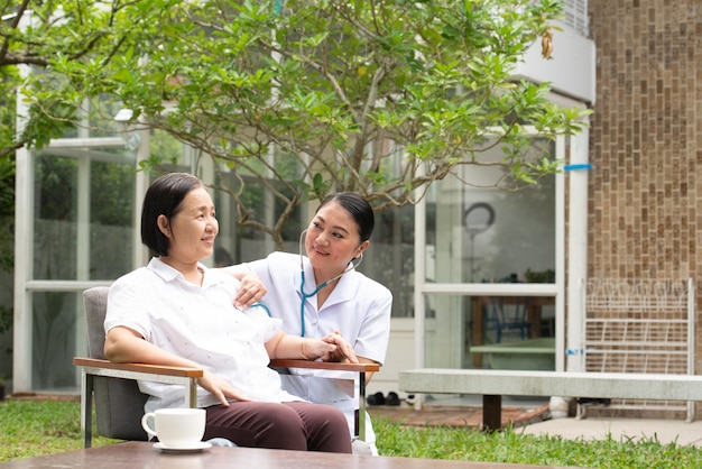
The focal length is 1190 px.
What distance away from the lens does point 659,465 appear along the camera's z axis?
4.98 m

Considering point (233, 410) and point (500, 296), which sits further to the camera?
point (500, 296)

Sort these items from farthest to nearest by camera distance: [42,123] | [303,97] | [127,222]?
1. [127,222]
2. [42,123]
3. [303,97]

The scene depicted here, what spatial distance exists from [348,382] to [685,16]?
533 centimetres

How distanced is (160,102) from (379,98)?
1.12 m

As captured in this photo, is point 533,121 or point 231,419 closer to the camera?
point 231,419

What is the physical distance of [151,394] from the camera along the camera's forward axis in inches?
124

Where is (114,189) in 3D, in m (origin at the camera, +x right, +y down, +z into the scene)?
(-1.86, -0.36, 9.38)

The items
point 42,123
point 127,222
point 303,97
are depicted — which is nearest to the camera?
point 303,97

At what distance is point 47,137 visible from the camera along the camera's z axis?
741 centimetres

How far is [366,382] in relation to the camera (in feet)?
11.0

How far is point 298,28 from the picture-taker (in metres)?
5.95

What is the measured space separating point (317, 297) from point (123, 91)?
250 cm

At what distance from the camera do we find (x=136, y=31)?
6785 millimetres

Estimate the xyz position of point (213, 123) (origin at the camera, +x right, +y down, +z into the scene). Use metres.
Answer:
(-0.75, -0.60, 6.47)

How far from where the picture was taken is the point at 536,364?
817 cm

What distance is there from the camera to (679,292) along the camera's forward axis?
7.79 metres

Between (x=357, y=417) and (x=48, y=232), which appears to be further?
(x=48, y=232)

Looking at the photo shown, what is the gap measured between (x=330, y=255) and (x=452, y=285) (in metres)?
4.93

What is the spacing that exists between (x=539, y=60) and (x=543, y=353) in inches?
79.5

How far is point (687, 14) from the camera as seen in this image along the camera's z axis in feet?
26.0

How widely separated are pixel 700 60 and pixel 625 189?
0.98 metres

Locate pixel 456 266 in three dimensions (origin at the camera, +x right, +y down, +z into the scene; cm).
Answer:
(75, 23, 838)
